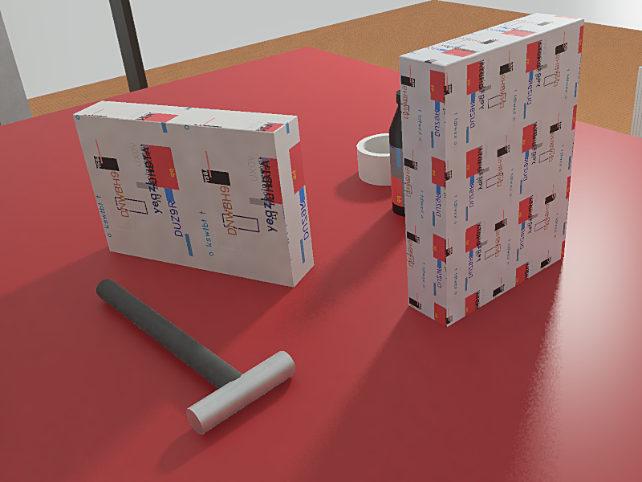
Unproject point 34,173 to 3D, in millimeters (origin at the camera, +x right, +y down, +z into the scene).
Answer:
(-508, -120, 1250)

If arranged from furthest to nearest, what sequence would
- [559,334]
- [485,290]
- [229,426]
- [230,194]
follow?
[230,194], [485,290], [559,334], [229,426]

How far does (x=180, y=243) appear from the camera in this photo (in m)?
0.894

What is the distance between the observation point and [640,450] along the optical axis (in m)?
0.578

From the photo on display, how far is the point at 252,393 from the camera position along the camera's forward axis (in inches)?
25.92

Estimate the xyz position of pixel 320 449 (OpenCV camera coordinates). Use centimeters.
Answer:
(0.0, 18.0, 61.1)

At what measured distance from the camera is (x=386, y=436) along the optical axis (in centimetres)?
61.7

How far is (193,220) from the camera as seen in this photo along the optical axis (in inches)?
33.99

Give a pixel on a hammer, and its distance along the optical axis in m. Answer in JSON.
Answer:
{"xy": [201, 361], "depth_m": 0.696}

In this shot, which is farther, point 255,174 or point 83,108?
point 83,108

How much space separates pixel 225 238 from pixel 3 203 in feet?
1.629

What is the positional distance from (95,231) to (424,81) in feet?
1.918

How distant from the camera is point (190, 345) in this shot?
2.353 ft

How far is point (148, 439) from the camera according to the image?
641mm

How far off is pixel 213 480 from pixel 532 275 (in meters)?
0.433

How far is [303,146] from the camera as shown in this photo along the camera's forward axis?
1241 mm

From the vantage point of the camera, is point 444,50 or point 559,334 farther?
point 559,334

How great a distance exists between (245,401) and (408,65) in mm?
344
